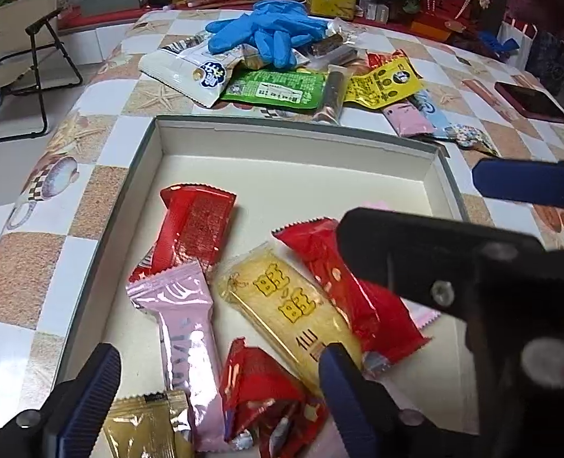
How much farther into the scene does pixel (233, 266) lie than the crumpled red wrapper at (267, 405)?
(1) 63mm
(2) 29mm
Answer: 1
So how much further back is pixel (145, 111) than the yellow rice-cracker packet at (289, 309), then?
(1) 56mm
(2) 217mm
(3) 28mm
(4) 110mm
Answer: 4
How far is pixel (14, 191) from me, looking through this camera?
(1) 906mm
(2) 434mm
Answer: 1
